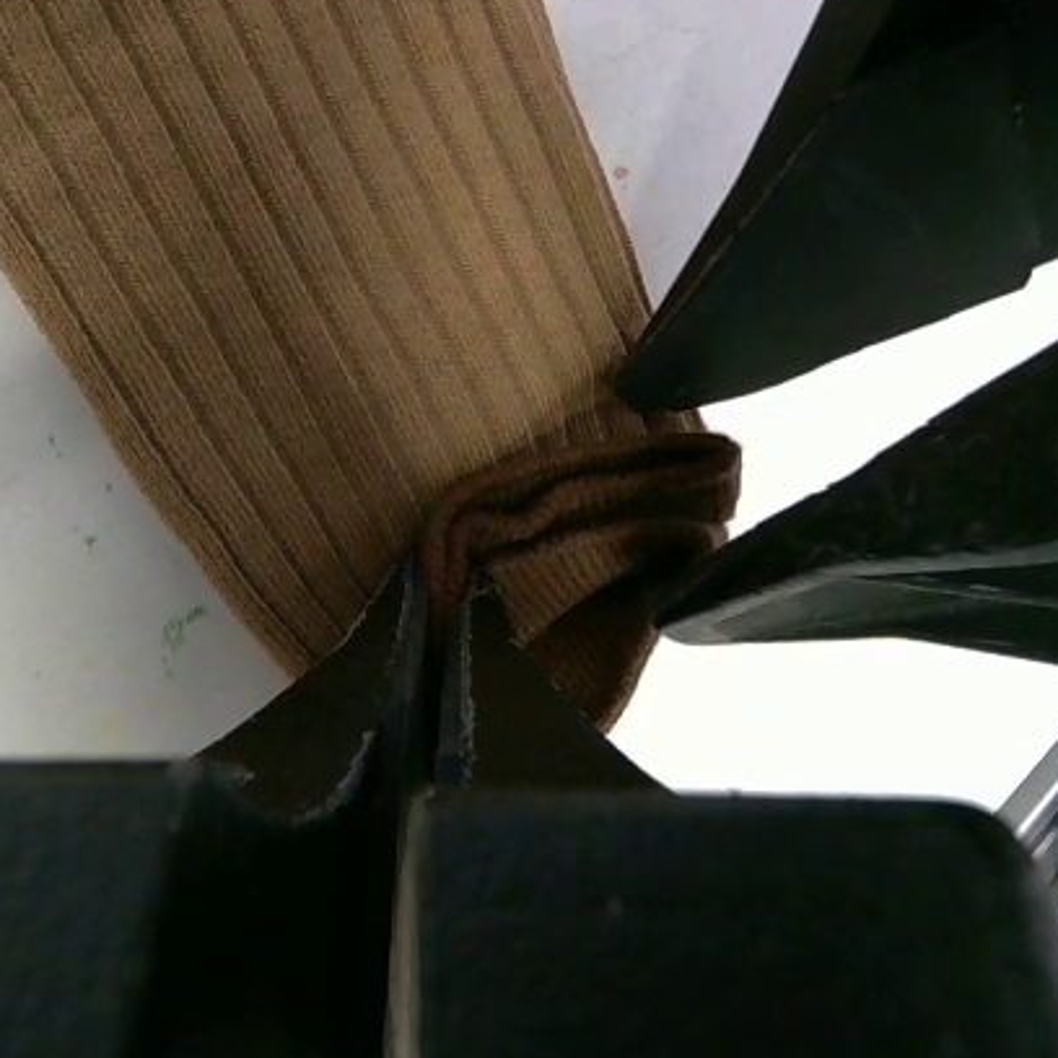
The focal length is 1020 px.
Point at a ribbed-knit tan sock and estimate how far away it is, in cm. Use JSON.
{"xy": [237, 84], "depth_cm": 12.0}
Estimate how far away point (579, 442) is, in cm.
15.2
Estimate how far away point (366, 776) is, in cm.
7.4
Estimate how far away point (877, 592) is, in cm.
11.4
